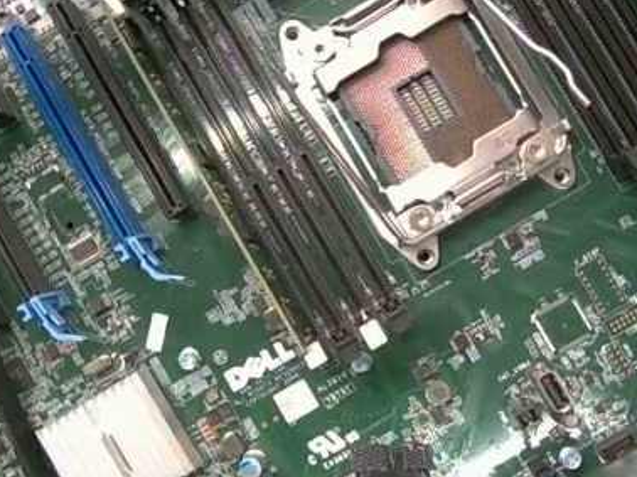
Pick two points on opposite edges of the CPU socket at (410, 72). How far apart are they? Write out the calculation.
True size ~ 8.4 cm
Opposite edges: (368, 1), (487, 202)
Size in pixels = sqrt((487 - 368)**2 + (202 - 1)**2) = 234 px
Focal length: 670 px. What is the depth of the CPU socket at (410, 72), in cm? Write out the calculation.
Depth = focal length * true size / size in pixels = 670 * 8.4 / 234 = 24.1 cm
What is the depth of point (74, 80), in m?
0.25
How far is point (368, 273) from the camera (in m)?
0.23
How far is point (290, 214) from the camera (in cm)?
24.1
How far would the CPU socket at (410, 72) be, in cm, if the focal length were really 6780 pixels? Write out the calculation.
Depth = focal length * true size / size in pixels = 6780 * 8.4 / 234 = 243.4 cm
